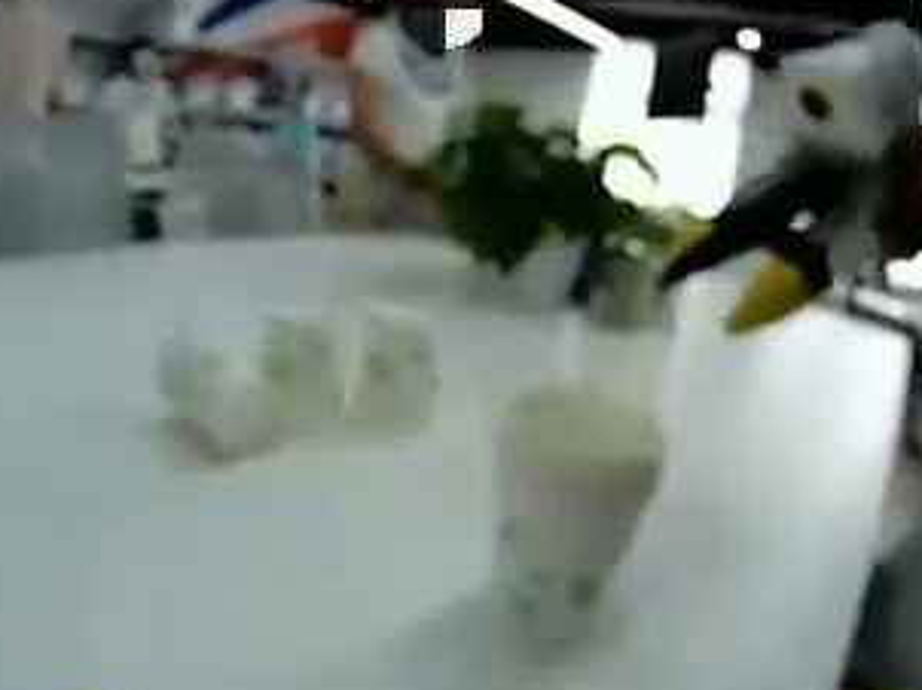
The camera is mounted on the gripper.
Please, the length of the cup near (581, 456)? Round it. About 5 inches.
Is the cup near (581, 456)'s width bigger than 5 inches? No.
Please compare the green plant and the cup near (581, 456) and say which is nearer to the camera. The cup.
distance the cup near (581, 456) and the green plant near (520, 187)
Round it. About 27 inches.
